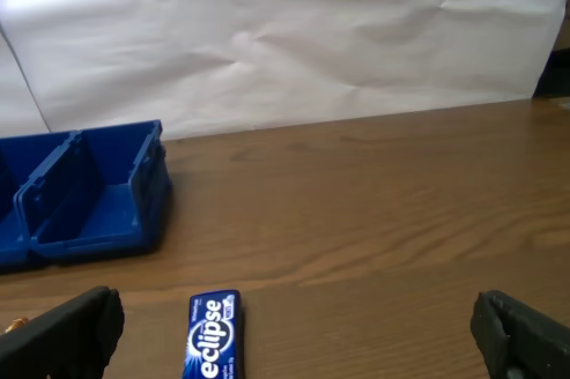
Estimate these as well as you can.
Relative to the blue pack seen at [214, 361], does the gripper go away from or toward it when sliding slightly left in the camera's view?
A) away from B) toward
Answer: B)
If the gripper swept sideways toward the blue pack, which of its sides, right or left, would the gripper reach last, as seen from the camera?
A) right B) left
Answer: B)
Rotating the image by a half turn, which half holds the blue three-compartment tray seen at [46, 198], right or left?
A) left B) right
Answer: B)
